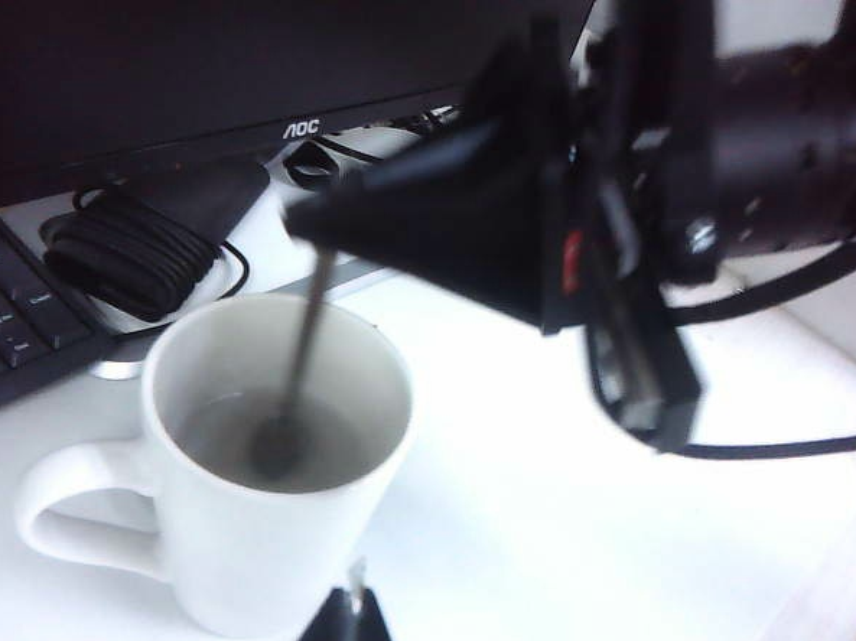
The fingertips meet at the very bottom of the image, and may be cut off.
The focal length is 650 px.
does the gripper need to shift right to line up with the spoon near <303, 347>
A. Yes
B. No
B
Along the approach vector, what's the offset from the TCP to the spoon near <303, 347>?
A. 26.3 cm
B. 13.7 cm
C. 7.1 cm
B
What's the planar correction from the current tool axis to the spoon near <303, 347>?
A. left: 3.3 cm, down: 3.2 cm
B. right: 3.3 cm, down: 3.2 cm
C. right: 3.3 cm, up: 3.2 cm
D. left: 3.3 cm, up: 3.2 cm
A
